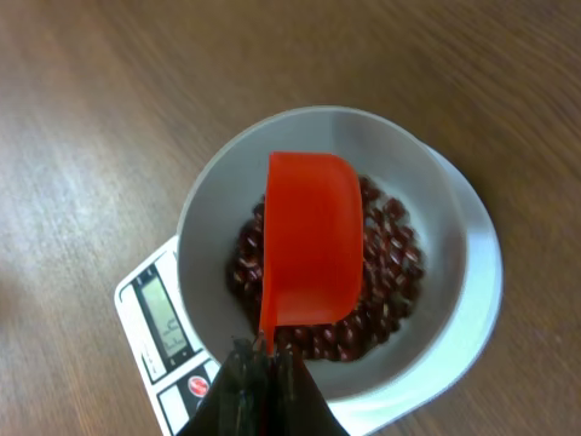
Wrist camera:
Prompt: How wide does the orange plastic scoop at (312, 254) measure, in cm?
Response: Just about 2.9 cm.

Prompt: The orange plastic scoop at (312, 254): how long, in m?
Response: around 0.053 m

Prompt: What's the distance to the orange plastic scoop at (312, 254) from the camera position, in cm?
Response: 11.4 cm from the camera.

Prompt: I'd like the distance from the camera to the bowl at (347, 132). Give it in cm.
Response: Estimated at 17.6 cm.

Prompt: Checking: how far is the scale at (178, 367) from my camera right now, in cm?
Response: Approximately 23.9 cm.

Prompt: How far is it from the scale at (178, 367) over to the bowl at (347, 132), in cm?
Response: It's about 17.0 cm.

